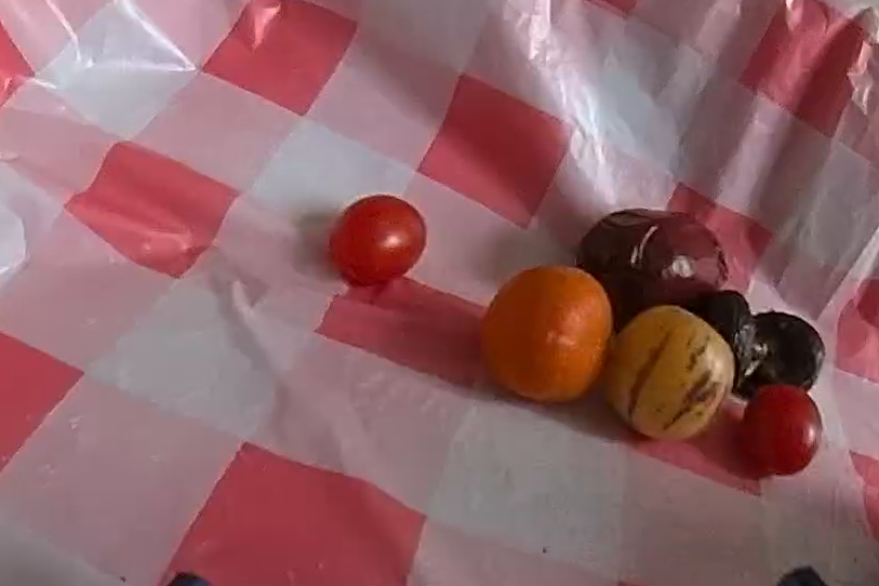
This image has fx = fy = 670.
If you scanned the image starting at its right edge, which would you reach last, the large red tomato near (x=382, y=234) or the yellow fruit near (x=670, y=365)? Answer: the large red tomato
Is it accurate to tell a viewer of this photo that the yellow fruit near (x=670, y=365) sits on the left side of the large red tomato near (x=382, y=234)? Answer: no
